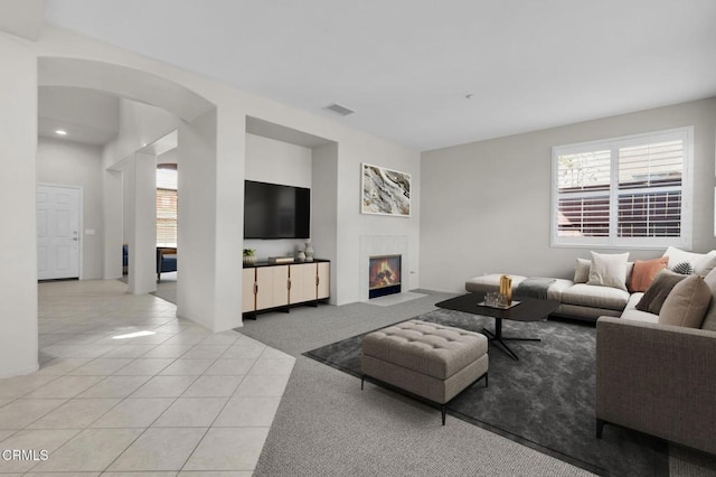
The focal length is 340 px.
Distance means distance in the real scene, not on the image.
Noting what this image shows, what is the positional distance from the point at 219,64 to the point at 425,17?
2055mm

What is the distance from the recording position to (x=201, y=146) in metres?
3.99

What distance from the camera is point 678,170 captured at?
4.36 metres

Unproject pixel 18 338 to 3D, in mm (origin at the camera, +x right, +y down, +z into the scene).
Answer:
(-2581, 761, 2555)

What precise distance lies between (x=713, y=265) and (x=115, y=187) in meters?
10.1

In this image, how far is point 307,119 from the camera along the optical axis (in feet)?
15.4

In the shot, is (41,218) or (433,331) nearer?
(433,331)

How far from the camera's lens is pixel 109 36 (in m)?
2.89

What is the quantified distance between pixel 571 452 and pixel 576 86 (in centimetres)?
379

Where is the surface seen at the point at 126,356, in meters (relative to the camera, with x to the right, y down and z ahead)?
(-2.05, 1.05, 2.98)

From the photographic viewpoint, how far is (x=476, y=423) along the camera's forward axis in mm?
1965

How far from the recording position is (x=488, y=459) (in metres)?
1.65

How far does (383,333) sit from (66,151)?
27.8 ft

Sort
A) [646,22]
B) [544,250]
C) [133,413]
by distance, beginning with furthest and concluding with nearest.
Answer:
[544,250], [646,22], [133,413]

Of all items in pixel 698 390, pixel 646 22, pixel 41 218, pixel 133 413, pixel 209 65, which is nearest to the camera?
pixel 698 390

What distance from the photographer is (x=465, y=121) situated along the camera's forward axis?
5027mm

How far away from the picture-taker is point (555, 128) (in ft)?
17.2

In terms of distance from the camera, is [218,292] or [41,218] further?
[41,218]

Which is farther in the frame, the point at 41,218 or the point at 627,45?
the point at 41,218

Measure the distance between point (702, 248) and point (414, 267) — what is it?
13.4 ft

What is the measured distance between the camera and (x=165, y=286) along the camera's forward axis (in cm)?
688

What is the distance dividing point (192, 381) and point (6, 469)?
104cm

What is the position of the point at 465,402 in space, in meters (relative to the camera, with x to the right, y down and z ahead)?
(0.71, 1.07, 2.20)
